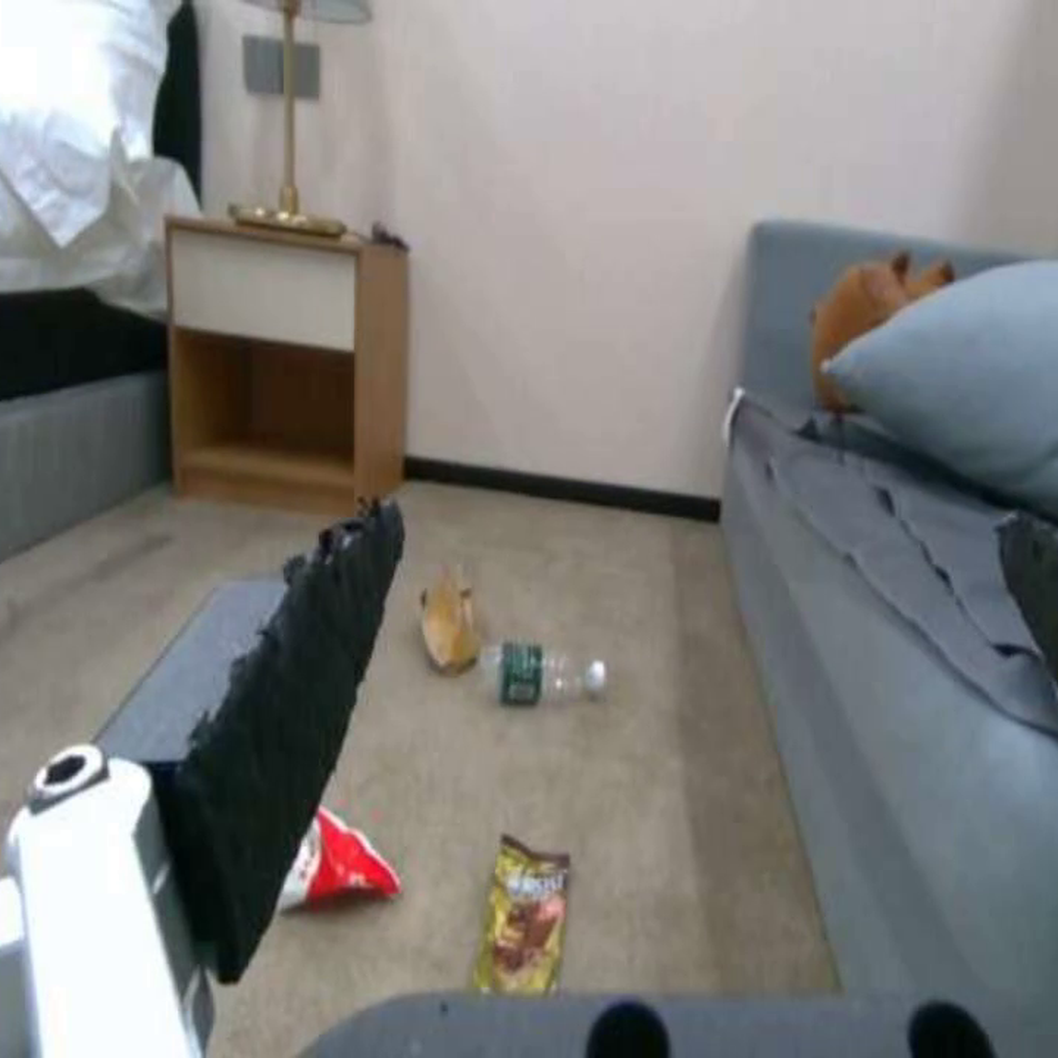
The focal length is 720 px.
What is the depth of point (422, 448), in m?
1.85
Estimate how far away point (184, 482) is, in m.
1.52
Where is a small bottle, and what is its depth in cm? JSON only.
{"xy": [526, 673], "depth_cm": 100.0}
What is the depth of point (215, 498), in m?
1.53
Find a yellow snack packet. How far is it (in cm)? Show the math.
Location: (520, 949)
Opposite edges: (487, 912), (563, 926)
Size in the image = √((563 − 487)² + (926 − 912)²) = 77 px
True size ≈ 7.4 cm
Distance from the camera = focal length × true size / size in the image = 720 × 7.4 / 77 = 69.2 cm
